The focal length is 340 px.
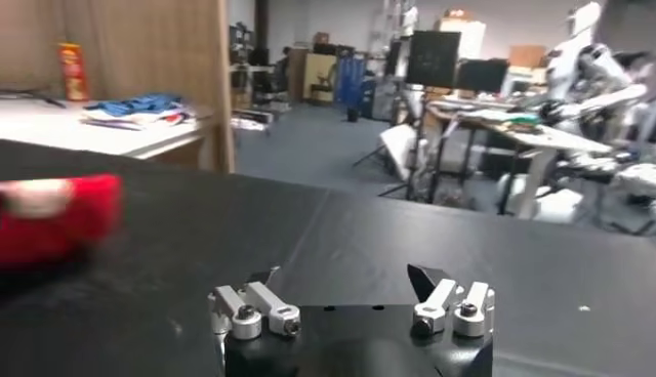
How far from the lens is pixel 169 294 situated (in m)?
0.35

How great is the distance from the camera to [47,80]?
1.38 metres

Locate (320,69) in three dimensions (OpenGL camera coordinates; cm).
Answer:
(-18.6, 225.1, -607.9)

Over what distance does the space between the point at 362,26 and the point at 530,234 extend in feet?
21.61

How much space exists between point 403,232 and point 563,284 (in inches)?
8.86

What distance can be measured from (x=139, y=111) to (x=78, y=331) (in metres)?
0.93

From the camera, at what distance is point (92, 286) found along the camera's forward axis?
1.143 feet

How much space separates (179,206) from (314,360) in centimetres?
47.0

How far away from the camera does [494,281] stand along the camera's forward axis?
1.447 feet

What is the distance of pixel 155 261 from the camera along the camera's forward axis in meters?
0.40

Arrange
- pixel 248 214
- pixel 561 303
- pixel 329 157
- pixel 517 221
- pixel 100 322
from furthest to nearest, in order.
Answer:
pixel 329 157 > pixel 517 221 > pixel 248 214 > pixel 561 303 > pixel 100 322

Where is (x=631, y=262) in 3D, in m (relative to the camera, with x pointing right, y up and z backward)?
(0.472, -0.108, -0.523)

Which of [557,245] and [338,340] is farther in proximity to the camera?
[557,245]

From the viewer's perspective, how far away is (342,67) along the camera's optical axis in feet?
20.00

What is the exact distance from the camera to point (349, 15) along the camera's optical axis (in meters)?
6.25

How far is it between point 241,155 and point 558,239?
325.0 cm

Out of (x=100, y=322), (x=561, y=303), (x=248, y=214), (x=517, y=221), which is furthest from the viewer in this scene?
(x=517, y=221)

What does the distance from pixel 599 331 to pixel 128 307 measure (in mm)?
498

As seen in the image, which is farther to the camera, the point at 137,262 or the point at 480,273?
the point at 480,273

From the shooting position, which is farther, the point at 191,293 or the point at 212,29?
the point at 212,29

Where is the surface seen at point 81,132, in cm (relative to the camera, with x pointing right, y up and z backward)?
(-65.7, 16.1, -88.0)

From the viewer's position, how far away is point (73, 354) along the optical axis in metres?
0.27

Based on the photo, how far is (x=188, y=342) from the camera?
0.973 feet
